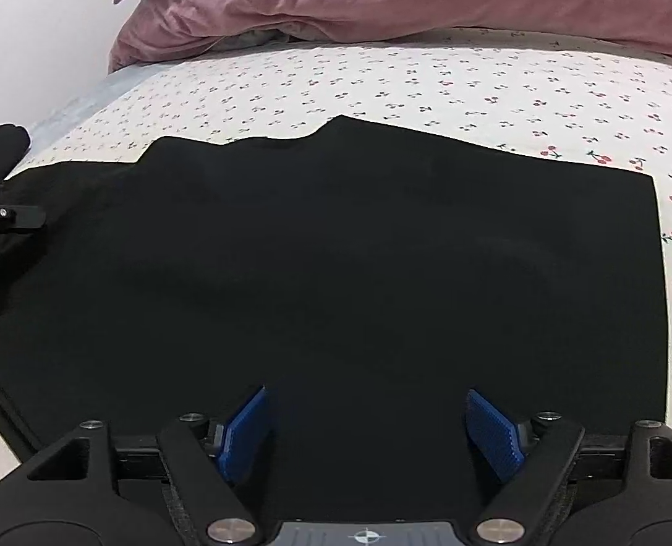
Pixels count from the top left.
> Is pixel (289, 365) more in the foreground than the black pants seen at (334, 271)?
yes
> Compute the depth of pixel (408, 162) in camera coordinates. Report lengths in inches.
Its depth is about 10.3 inches.
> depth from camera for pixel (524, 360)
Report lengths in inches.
It's about 6.2 inches away.
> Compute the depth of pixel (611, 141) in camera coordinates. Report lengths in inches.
Somewhere near 12.0 inches.
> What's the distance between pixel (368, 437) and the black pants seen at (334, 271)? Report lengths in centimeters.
I get 8.0 centimeters.
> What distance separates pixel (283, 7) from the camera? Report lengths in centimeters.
60.8 centimeters or so.
